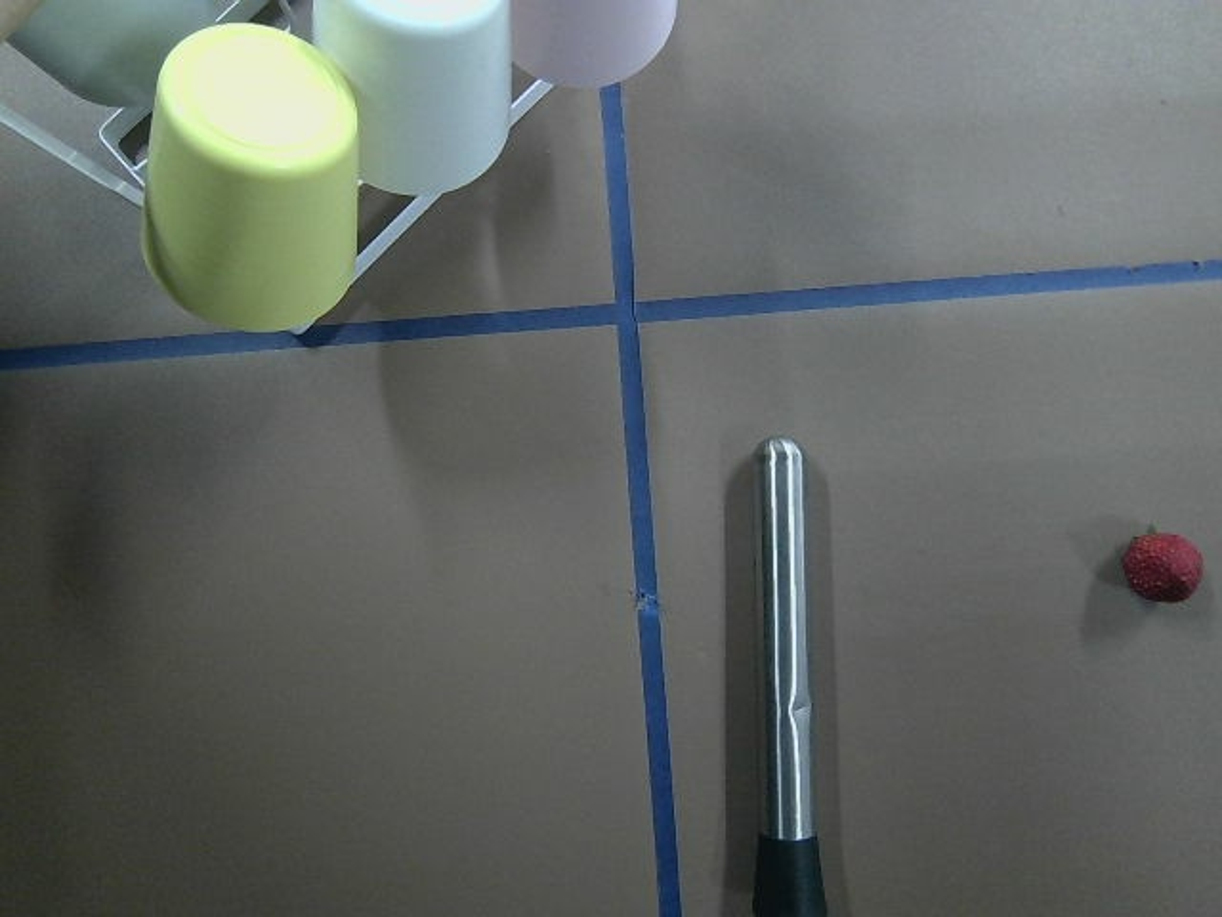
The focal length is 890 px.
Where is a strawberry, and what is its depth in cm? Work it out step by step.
Pixel: (1165, 564)
Endpoints: (1158, 601), (1166, 533)
Size in pixels = √((1166 - 1158)² + (601 - 533)²) = 68 px
Actual size ≈ 3.0 cm
Depth = focal length × actual size / size in pixels = 890 × 3.0 / 68 = 39.3 cm
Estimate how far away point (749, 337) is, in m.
0.410
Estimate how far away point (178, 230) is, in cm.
28.5
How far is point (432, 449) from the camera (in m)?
0.410
